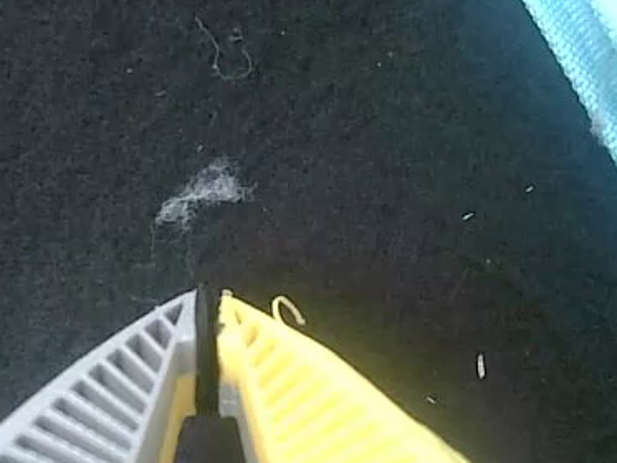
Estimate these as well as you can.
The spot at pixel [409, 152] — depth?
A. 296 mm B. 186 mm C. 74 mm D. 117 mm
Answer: B.
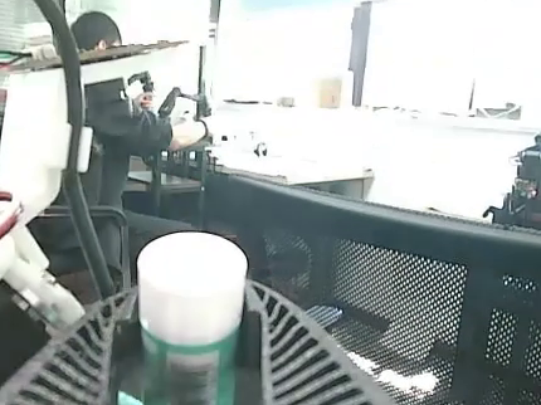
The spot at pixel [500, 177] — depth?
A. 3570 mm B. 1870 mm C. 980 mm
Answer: B.
